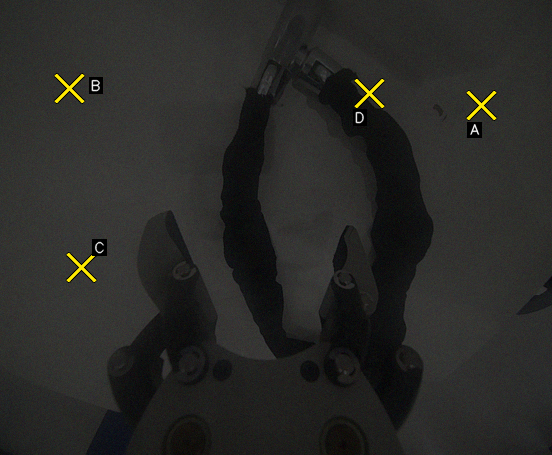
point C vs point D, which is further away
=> point C
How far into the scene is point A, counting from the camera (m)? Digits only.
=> 0.115
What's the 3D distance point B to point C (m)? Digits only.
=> 0.141
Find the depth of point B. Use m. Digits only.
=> 0.115
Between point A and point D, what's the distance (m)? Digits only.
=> 0.073
